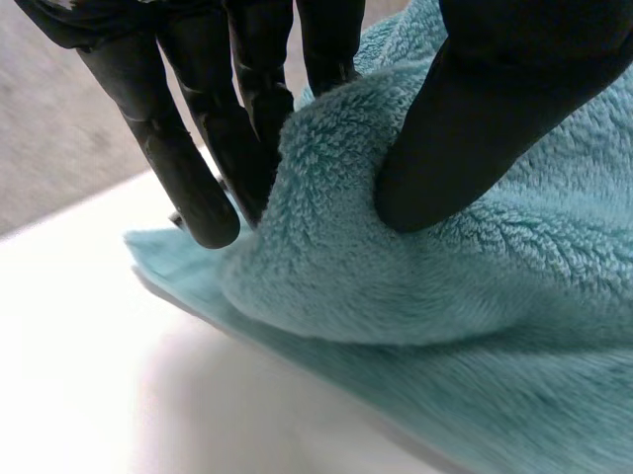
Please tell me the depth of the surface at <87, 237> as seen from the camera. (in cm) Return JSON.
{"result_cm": 48.4}
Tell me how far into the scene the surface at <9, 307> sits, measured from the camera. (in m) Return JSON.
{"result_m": 0.384}
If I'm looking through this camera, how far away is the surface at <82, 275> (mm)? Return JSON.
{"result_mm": 417}
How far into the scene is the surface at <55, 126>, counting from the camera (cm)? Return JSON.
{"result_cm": 54.5}
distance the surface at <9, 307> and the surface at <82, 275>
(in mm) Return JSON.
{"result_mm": 69}
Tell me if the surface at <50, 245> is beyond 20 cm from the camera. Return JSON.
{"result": true}
